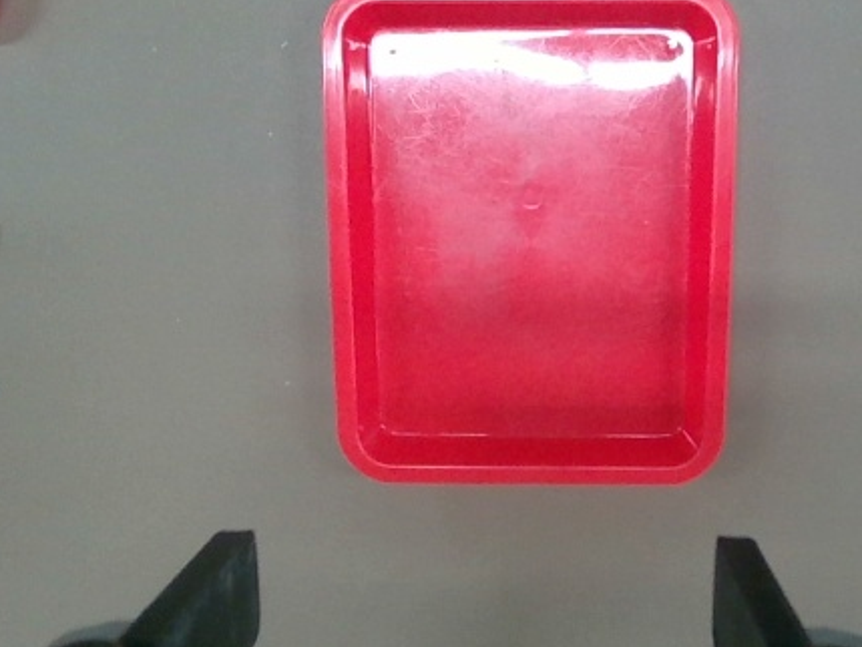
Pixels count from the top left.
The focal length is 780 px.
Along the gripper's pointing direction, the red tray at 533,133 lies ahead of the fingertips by 37.7 centimetres.
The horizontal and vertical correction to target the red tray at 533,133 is 0.6 centimetres right and 11.1 centimetres up.
